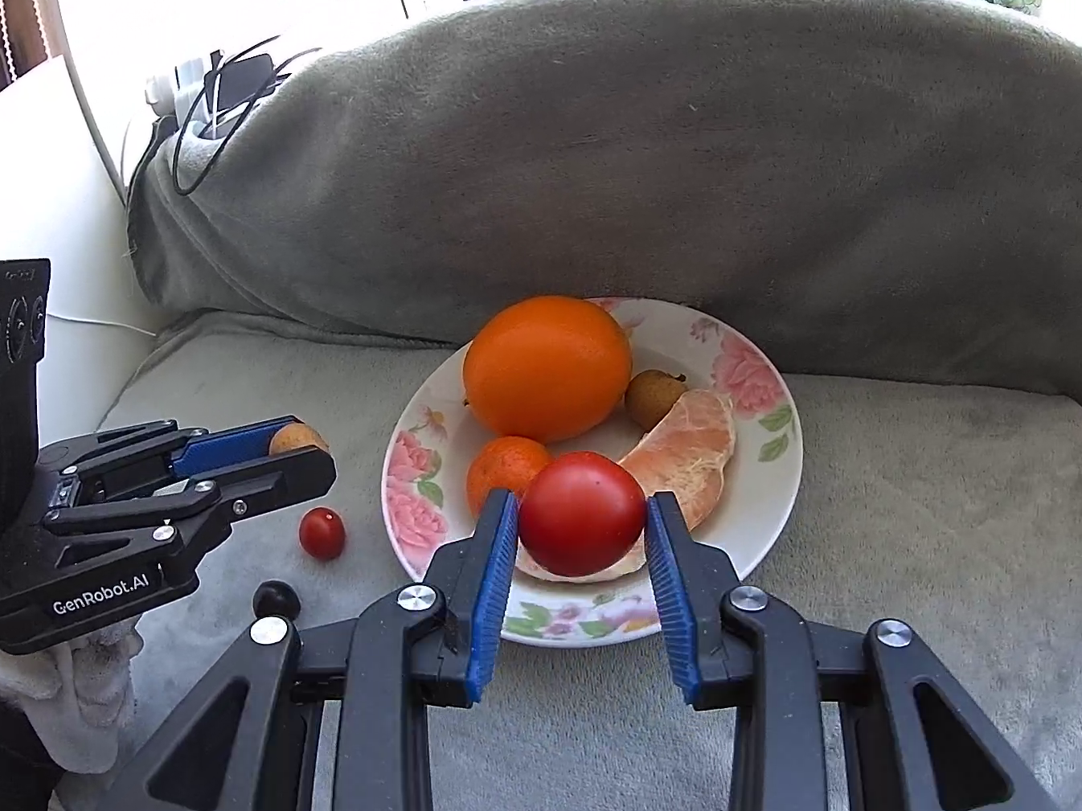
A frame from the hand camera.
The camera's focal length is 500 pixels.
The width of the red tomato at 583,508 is 32 mm.
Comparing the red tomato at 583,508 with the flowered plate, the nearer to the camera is the red tomato.
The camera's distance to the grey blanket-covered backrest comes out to 153 mm.
